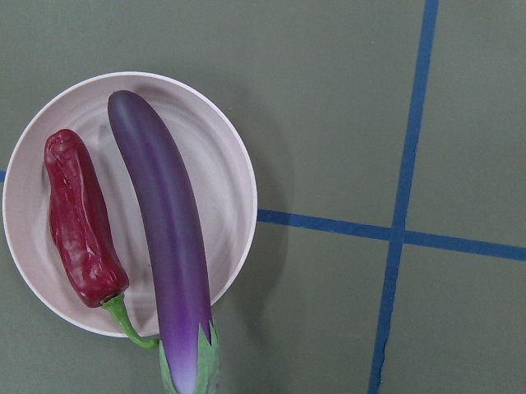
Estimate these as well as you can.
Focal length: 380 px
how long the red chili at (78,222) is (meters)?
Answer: 0.13 meters
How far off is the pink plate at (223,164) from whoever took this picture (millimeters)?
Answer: 299 millimeters
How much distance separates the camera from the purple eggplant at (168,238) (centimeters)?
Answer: 26 centimeters
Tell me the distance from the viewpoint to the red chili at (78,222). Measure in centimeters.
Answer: 28 centimeters
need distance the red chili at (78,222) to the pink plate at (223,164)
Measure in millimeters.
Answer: 115 millimeters
